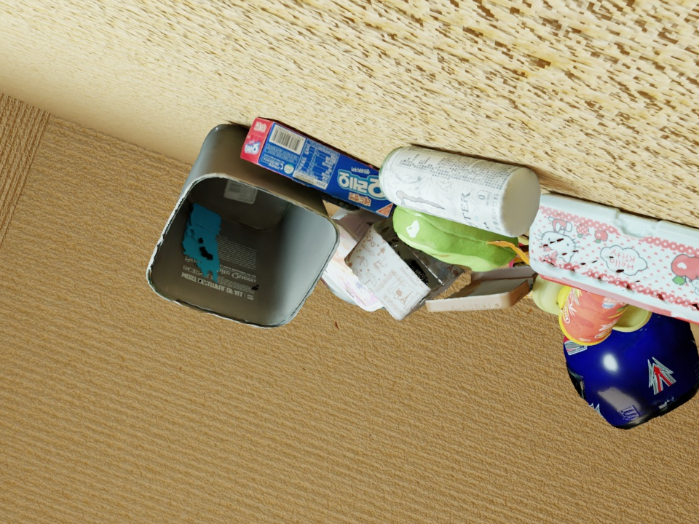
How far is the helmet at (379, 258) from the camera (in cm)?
123.8
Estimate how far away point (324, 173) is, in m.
0.828
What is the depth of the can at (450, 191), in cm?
58.9
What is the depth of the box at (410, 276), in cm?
99.4
